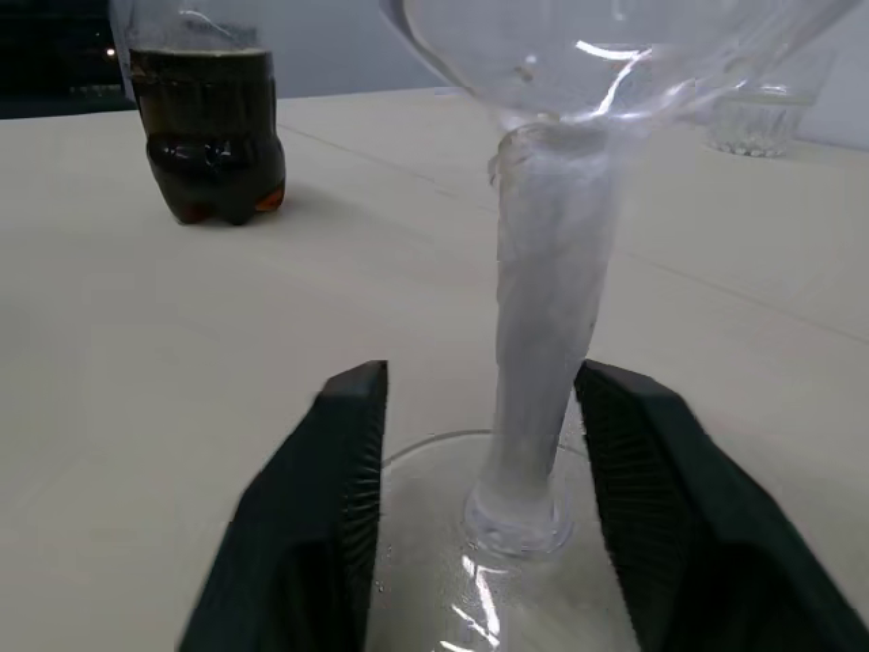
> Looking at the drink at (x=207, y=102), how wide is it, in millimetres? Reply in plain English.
Just about 59 mm.
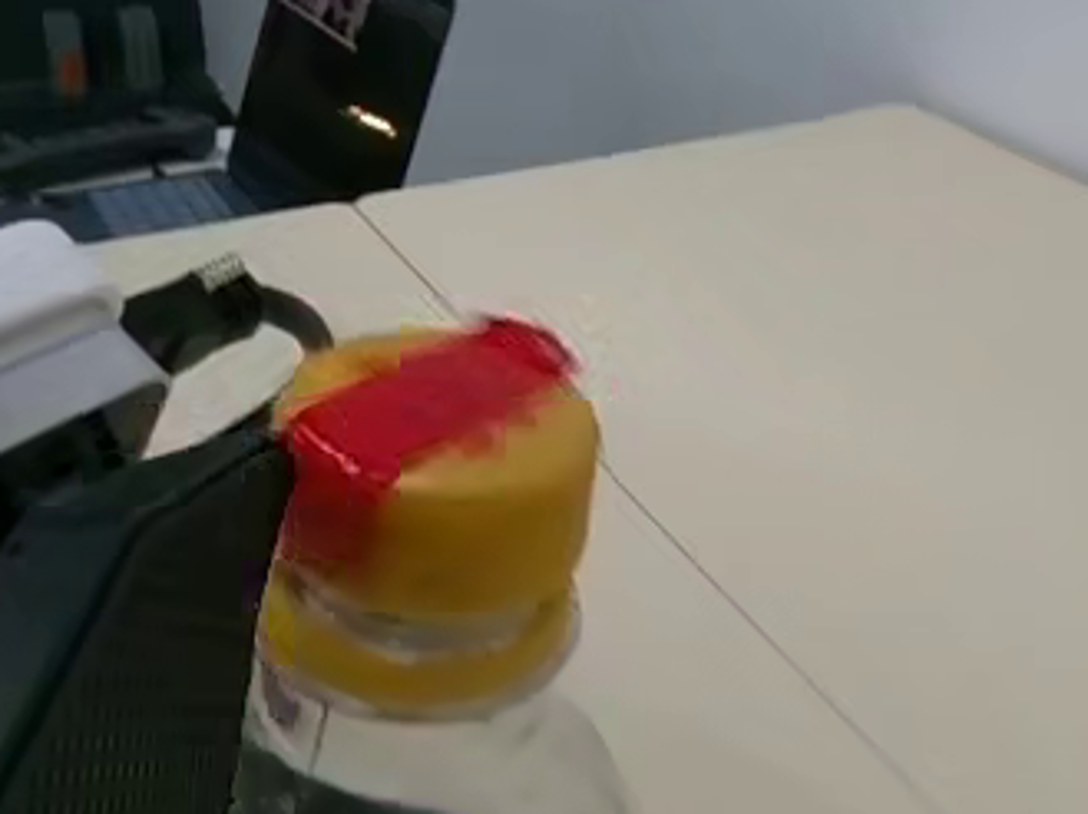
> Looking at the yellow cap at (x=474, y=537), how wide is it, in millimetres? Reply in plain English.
Just about 28 mm.
